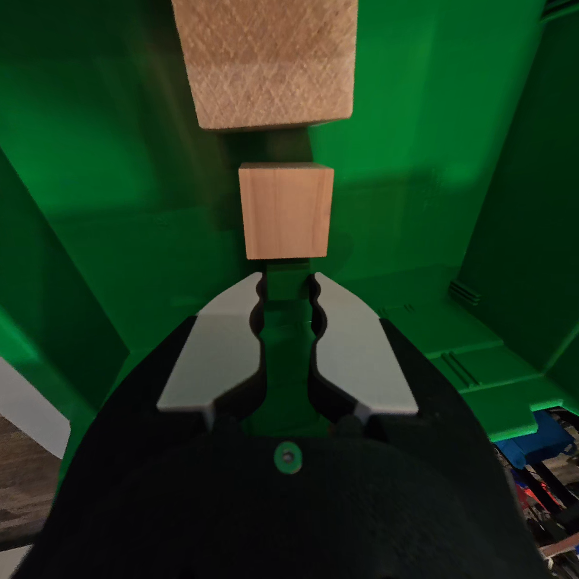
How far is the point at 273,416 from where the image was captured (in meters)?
0.142

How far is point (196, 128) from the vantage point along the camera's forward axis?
0.385 ft

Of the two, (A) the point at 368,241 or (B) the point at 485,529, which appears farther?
(A) the point at 368,241

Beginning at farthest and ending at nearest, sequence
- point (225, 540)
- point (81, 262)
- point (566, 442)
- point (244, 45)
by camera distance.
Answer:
point (566, 442), point (81, 262), point (244, 45), point (225, 540)

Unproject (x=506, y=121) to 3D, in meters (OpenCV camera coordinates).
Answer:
(0.124, -0.096, 0.139)

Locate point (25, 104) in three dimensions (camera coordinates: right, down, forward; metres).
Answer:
(-0.113, -0.079, 0.104)

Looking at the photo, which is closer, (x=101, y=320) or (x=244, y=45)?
(x=244, y=45)

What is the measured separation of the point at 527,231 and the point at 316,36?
15.6 centimetres

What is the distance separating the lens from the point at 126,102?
0.108m

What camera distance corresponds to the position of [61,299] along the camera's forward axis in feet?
0.433

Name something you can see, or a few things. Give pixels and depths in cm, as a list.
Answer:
- small green block (287, 286): 13.9 cm
- green plastic bin (407, 125): 13.2 cm
- small wooden cube (286, 213): 10.5 cm

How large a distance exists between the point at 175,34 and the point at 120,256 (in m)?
0.110

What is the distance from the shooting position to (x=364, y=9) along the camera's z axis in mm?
105

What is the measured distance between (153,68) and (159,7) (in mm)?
20

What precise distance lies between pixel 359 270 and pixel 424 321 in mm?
66

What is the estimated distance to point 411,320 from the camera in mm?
191

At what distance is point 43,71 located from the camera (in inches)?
3.91

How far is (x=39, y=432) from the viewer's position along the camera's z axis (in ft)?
0.709
